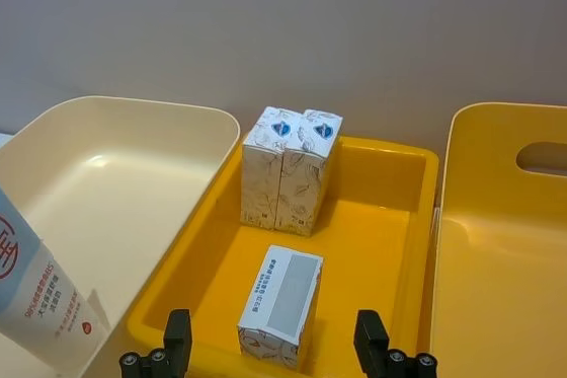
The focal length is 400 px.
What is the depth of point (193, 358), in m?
0.243
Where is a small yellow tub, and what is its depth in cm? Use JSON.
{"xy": [371, 235], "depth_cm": 38.0}
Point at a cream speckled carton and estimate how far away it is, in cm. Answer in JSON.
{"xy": [310, 151], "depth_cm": 31.1}
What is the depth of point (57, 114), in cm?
46.2
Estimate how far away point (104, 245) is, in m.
0.413
